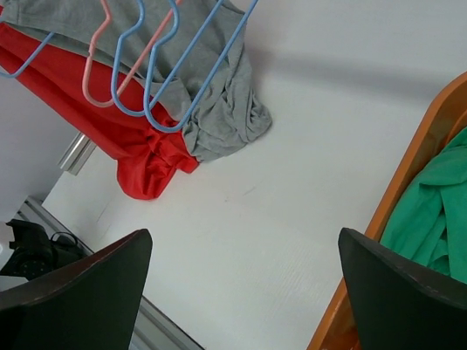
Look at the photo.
Query: Sideways adjustment for the green cloth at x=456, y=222, in centimeters? Reply in plain English.
Result: 17.0 cm to the right, roughly.
Query: How far ahead of the fingertips, along the gripper's axis, is the green cloth, in centimeters? Reply in plain English.
Result: Something like 7.5 cm.
